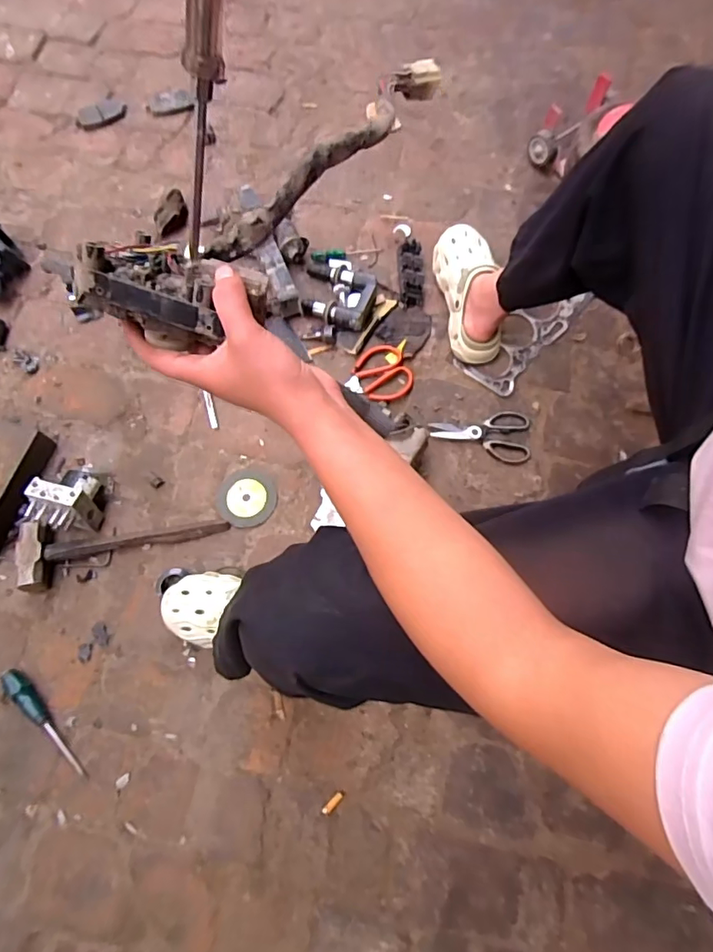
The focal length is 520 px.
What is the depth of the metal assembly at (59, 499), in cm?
84.7
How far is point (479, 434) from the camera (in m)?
0.92
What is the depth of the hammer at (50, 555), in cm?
84.1
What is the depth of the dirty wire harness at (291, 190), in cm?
40.8
